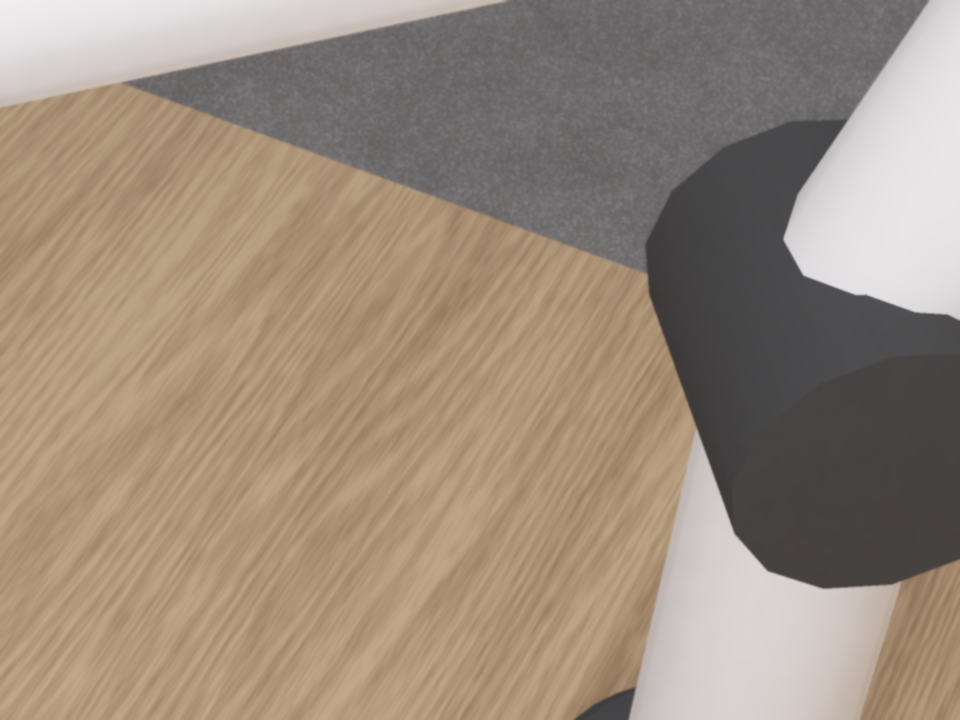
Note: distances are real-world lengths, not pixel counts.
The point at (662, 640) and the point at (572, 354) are 0.24 m apart.
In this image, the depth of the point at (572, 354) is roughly 0.95 m.
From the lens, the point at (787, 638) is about 0.69 m away.
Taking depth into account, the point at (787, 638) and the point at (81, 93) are 0.41 m apart.
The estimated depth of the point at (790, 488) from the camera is 0.64 m.
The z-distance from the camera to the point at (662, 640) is 0.72 m.
